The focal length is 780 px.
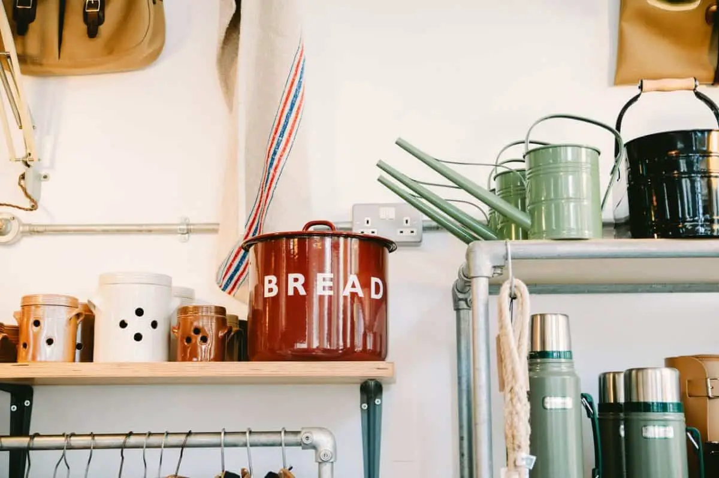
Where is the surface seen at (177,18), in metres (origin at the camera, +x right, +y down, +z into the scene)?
(-0.37, -0.45, 1.59)

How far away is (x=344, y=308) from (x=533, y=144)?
0.59 metres

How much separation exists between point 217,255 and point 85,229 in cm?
27

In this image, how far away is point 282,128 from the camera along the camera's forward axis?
4.45ft

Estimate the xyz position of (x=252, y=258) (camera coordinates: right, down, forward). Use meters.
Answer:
(-0.16, 0.03, 1.17)

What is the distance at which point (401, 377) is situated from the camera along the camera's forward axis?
4.70 feet

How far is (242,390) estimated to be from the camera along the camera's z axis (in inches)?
56.7

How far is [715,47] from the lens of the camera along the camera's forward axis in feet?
4.94

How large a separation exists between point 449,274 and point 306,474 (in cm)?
45

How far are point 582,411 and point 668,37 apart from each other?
0.74 m

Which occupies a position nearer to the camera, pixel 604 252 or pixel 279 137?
pixel 604 252

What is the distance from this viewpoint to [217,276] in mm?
1382

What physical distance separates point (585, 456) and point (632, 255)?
49cm

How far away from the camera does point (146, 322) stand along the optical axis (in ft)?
3.96

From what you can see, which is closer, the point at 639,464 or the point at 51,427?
the point at 639,464

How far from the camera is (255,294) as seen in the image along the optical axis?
3.78 ft

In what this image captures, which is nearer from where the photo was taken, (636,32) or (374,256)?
(374,256)

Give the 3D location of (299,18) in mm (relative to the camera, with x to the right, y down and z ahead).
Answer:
(-105, -388, 1376)

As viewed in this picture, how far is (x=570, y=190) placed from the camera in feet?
3.51

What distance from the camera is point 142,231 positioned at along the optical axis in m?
1.50

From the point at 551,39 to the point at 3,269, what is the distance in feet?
3.79
